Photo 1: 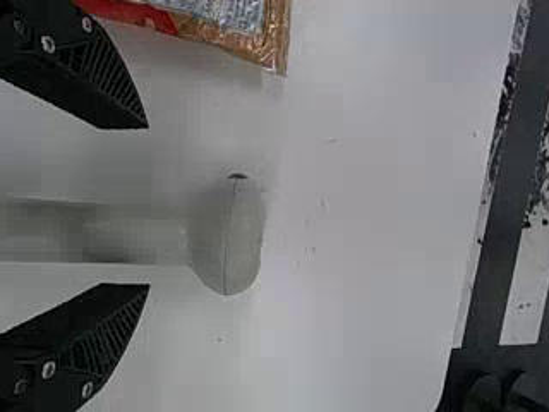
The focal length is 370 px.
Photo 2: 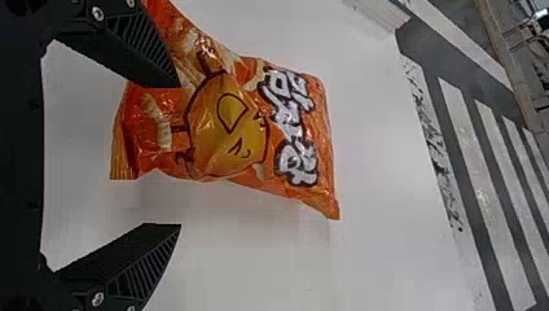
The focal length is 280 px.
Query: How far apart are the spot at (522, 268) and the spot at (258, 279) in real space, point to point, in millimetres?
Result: 3408
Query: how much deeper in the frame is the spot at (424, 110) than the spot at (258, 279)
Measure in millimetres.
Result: 2239
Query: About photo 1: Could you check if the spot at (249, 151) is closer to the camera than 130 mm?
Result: no
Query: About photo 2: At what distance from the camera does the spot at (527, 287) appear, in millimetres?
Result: 2529
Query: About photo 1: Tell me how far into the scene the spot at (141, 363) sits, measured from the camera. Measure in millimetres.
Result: 245
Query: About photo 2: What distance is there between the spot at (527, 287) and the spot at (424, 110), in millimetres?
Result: 1847
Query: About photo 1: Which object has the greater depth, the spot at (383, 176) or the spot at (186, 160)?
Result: spot at (383, 176)
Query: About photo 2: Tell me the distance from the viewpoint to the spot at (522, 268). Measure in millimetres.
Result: 2600
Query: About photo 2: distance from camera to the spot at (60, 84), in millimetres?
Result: 215
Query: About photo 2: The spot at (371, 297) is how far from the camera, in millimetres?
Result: 331
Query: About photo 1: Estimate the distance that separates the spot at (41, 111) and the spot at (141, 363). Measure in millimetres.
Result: 167
